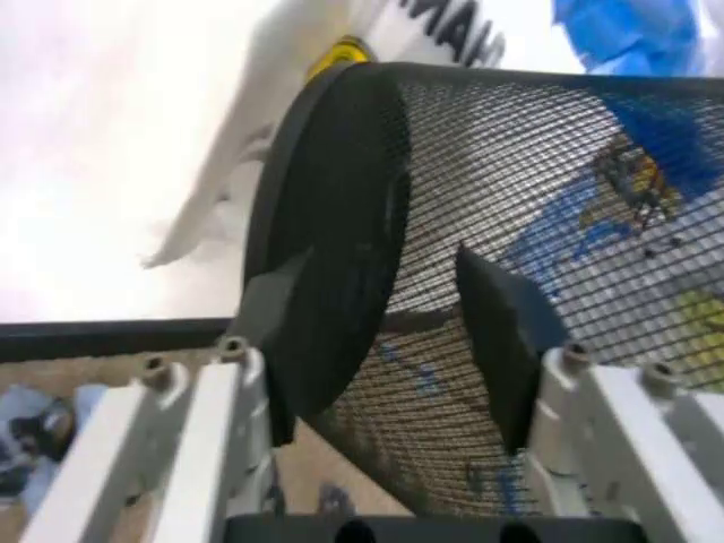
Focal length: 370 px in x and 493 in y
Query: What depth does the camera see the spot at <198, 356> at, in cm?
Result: Maybe 50.0 centimetres.
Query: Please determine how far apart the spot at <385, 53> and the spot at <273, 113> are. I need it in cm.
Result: ~10.0 centimetres
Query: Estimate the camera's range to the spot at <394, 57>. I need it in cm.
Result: Approximately 30.2 centimetres.
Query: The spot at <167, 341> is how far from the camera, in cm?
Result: Its depth is about 47.6 centimetres.
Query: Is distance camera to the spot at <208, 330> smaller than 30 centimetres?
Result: Nope.
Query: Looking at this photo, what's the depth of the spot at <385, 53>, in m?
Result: That's 0.302 metres.
